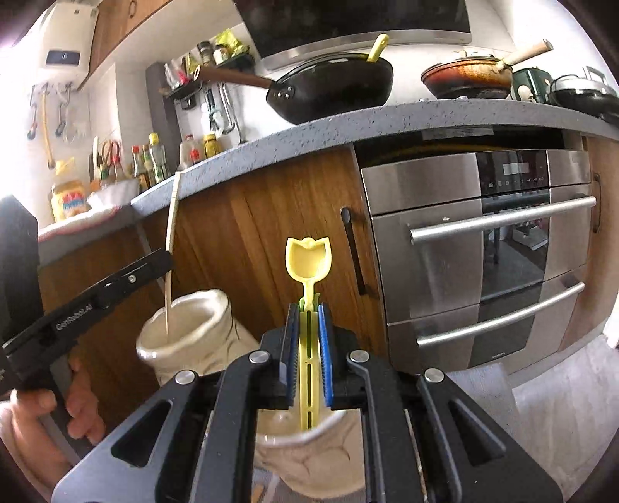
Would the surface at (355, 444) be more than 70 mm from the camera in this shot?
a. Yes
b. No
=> a
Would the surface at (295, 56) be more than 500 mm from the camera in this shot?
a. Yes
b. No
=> a
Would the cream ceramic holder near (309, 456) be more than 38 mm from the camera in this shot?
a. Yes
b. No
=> a
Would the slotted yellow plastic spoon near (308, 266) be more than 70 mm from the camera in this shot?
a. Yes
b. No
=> a
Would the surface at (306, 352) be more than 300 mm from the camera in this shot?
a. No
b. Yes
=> a
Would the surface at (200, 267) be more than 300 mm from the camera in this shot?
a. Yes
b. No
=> a
